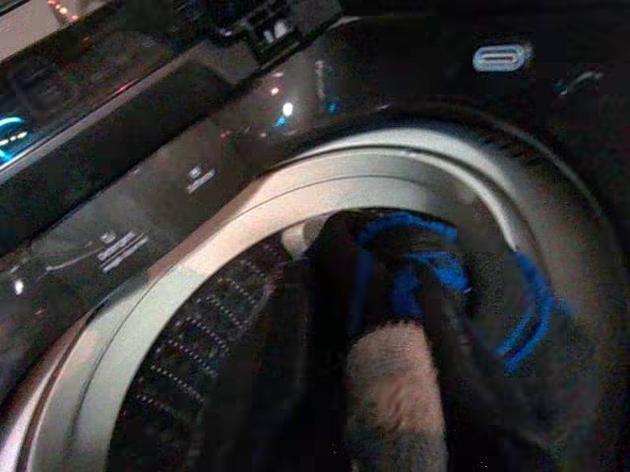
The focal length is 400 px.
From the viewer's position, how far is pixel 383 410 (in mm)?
61

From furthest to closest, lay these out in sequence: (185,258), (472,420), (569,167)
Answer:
(185,258), (569,167), (472,420)

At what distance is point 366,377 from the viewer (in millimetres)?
65

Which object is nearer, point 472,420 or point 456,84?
point 472,420

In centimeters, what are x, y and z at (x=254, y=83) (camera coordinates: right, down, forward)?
(-5.7, -13.7, 35.6)

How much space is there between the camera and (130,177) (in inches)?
13.10

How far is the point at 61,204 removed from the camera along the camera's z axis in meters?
0.31

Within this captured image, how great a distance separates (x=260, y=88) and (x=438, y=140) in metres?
0.17

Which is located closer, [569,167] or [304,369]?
[304,369]

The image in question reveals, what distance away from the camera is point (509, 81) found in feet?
0.91

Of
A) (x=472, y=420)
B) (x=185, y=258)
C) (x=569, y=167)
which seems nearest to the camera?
(x=472, y=420)

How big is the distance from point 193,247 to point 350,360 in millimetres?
353

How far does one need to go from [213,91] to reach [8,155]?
0.16 metres

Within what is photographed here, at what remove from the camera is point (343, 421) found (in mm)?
65

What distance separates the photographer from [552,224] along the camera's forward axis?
0.29m

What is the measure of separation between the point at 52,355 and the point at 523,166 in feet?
1.35

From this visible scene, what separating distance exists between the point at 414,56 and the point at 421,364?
1.082ft

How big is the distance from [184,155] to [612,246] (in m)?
0.33

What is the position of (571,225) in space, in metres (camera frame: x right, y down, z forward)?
(0.175, -0.007, 0.275)

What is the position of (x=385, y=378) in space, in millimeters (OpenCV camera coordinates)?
(11, 23, 63)

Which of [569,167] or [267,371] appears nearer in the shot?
[267,371]

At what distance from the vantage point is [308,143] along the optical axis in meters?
0.42

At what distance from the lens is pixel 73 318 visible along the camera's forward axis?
0.34 meters
